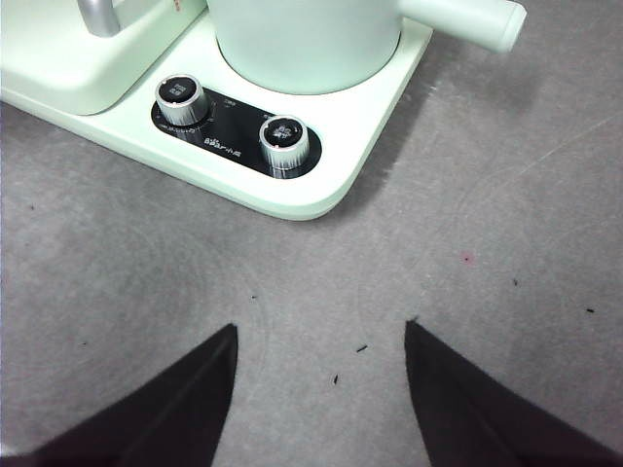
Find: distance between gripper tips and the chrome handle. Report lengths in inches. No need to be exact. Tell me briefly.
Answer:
Distance from the fingertips to the chrome handle: 12 inches.
